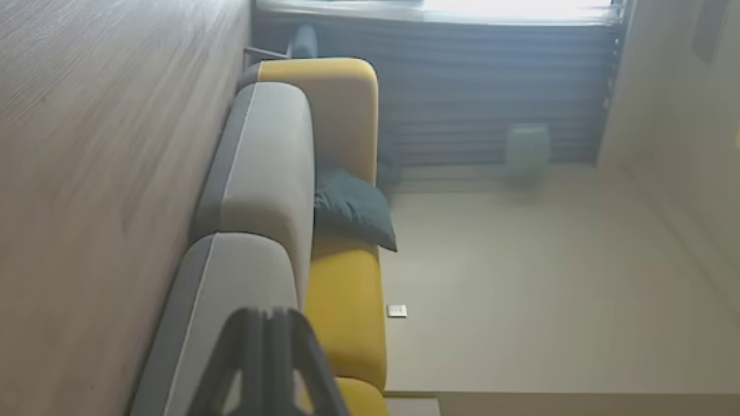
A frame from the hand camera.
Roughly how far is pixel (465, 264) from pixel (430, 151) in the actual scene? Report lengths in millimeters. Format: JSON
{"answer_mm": 972}
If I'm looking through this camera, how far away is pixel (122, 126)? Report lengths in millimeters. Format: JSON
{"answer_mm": 1449}
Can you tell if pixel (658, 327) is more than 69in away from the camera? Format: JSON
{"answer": true}
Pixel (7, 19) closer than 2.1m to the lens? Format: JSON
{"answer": true}
